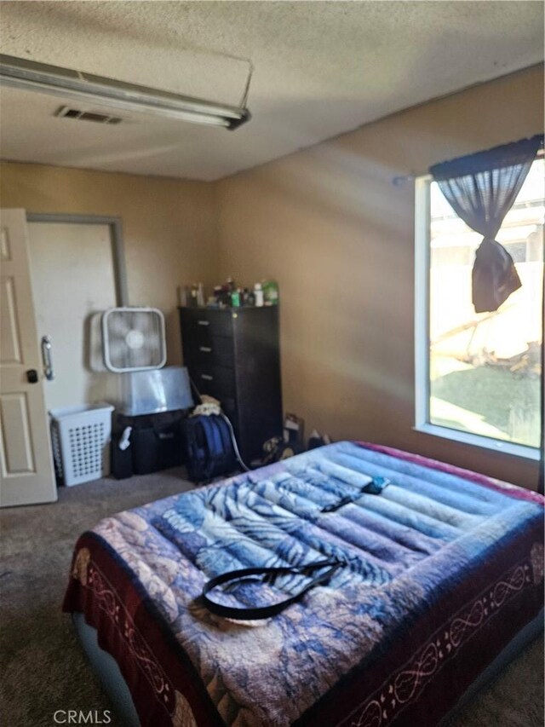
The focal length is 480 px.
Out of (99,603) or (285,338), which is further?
(285,338)

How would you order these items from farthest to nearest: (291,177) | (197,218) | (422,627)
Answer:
(197,218) → (291,177) → (422,627)

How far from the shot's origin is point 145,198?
411 centimetres

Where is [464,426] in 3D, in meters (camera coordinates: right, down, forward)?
(1.13, 0.37, 2.84)

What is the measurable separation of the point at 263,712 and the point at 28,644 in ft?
4.41

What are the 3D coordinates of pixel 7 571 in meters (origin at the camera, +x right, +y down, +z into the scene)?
(-1.41, 1.11, 2.56)

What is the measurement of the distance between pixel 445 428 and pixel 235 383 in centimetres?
160

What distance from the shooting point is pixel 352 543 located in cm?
193

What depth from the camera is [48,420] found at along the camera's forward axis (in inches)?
134

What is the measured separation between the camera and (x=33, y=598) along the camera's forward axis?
7.65 feet

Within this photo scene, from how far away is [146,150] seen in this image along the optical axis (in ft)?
11.1

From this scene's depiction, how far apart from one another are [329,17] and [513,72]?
108 centimetres

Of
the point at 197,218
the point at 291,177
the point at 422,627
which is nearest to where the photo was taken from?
the point at 422,627

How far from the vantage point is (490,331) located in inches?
104

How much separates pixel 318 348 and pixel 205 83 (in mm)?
1929

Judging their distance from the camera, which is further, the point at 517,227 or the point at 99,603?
the point at 517,227

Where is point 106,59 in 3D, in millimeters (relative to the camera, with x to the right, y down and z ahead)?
(-698, -1281, 2029)

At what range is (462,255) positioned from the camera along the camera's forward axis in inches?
107

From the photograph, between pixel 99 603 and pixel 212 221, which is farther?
pixel 212 221

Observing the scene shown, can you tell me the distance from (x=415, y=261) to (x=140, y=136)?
189 centimetres

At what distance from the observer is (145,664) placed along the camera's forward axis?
58.0 inches

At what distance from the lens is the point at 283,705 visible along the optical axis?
1.22m

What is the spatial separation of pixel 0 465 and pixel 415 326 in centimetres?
292
